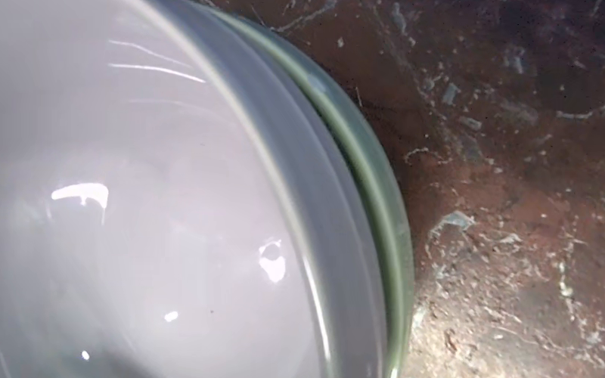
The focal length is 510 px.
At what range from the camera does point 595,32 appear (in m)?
0.162

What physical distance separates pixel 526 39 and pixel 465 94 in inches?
1.01

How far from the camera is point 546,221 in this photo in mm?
177

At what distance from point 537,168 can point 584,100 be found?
2.5cm

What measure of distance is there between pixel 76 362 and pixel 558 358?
0.168m

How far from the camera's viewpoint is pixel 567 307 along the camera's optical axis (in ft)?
0.587

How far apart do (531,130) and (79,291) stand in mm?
165

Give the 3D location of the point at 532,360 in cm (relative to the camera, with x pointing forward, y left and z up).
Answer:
(18.6, -8.3, -5.8)

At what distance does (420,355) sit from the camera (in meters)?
0.200

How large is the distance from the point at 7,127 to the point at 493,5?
16.2cm

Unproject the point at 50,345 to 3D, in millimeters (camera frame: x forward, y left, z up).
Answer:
(179, 86, -50)

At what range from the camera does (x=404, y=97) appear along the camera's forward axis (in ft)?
0.612

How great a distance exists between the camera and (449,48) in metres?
0.178

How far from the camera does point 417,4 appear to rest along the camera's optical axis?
18.0cm

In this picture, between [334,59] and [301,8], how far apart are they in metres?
0.023

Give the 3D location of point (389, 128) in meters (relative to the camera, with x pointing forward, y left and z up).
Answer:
(0.190, -0.032, 0.022)

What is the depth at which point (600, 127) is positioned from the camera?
0.166 meters

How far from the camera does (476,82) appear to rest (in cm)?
17.7
